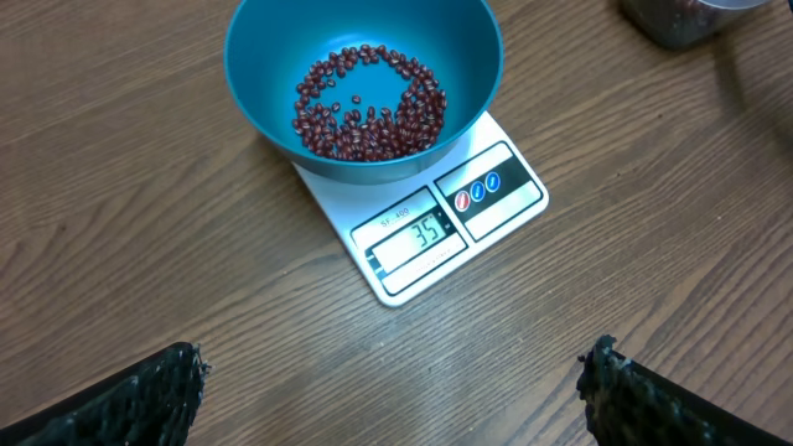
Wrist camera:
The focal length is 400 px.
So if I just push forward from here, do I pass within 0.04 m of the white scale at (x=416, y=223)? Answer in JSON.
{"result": false}

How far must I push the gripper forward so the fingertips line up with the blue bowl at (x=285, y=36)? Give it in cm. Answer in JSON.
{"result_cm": 24.3}

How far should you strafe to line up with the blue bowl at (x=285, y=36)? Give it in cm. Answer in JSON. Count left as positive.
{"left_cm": 8.0}

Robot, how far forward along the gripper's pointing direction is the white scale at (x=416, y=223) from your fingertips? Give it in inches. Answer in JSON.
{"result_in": 7.6}

